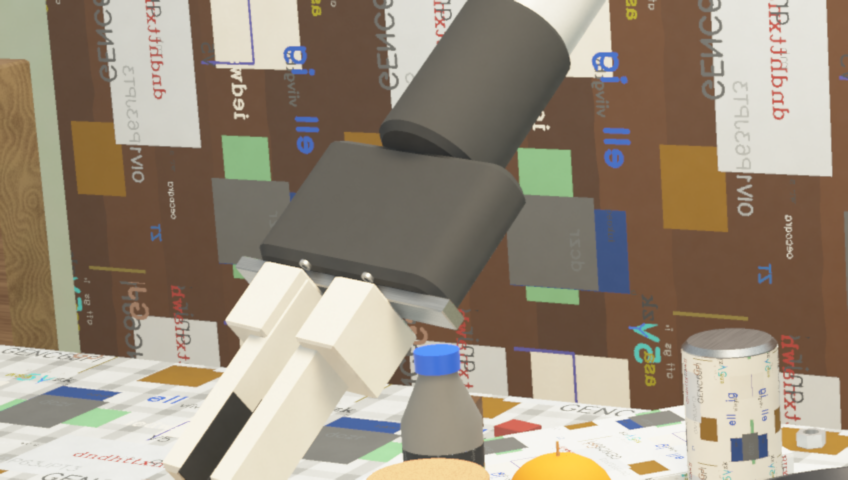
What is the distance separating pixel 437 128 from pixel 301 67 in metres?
1.51

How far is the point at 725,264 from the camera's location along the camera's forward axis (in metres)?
2.28

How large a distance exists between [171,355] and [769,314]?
2.217 feet

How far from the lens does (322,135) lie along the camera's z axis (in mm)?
2476

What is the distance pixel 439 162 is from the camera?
96.6 cm

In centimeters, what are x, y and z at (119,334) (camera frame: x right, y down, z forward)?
(-31.5, 9.8, 266.7)

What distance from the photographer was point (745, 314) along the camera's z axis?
2.28 metres

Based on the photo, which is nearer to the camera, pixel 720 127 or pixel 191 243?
pixel 720 127

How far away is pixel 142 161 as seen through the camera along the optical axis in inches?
102.39

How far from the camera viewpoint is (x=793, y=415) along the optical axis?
7.462ft

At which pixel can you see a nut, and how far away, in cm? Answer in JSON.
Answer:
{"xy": [811, 438], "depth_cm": 192.5}

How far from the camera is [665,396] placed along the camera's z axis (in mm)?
2339

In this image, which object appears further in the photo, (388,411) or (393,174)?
(388,411)

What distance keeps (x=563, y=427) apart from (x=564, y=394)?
43.4 centimetres

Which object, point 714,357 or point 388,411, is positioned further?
point 388,411

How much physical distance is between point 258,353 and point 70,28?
5.606 feet

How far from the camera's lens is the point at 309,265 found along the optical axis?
97.0 cm

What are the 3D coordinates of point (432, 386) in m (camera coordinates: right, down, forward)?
(0.005, 0.094, 1.659)
